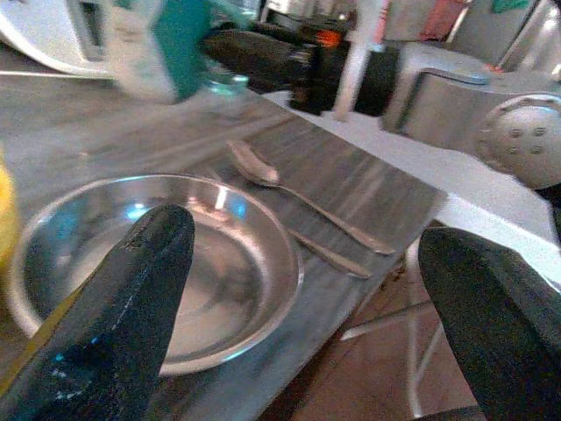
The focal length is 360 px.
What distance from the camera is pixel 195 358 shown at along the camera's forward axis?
173mm

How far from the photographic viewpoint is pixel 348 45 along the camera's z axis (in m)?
0.20

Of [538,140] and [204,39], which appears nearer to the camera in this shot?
[538,140]

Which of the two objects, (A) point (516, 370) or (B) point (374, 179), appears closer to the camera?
(A) point (516, 370)

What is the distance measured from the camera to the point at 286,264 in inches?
9.39

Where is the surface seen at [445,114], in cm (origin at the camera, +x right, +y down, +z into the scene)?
(9.5, -5.6, 20.6)

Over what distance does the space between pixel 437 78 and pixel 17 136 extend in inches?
14.04

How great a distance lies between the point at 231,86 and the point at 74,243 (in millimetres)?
376

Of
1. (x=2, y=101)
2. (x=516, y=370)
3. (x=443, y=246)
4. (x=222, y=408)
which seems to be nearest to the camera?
(x=516, y=370)

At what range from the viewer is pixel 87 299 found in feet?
0.20

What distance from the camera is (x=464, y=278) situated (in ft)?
0.27

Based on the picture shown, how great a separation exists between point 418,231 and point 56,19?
0.46m

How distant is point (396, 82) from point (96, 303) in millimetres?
198

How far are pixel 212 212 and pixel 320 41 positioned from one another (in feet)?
0.46

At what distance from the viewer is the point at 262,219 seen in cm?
26.2

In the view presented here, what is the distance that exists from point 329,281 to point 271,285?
53mm

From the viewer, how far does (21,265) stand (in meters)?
0.18

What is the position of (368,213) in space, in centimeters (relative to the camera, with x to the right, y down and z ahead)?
(8.6, 0.3, 35.7)

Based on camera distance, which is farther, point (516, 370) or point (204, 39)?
point (204, 39)

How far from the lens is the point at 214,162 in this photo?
1.193 feet

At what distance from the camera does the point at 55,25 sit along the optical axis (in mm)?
398

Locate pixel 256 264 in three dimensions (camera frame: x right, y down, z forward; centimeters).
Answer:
(-1.8, 3.8, 25.1)

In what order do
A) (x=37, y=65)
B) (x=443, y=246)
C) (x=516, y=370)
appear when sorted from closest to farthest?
(x=516, y=370) → (x=443, y=246) → (x=37, y=65)
